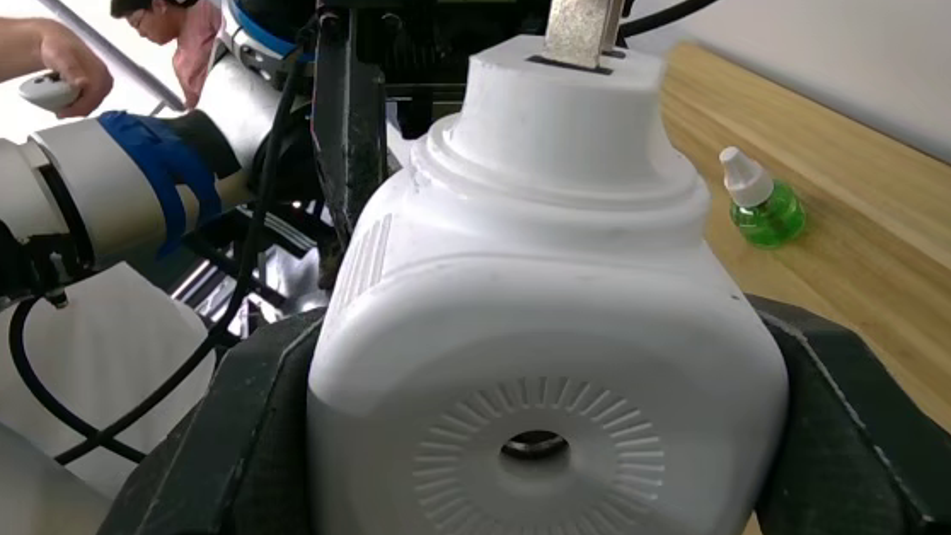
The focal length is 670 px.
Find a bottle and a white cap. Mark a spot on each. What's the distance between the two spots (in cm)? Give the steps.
Bottle: at (767, 212), depth ≈ 46.6 cm
White cap: at (749, 184), depth ≈ 44.5 cm
Gap in the image plane ≈ 2.8 cm
Depth gap = 46.6 - 44.5 = 2.1 cm
Total distance = √(gap in the image plane² + depth gap²) = √(2.8² + 2.1²) = 3.5 cm
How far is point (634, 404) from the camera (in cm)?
7.5
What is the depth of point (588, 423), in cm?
7.7
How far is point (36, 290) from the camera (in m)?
0.270
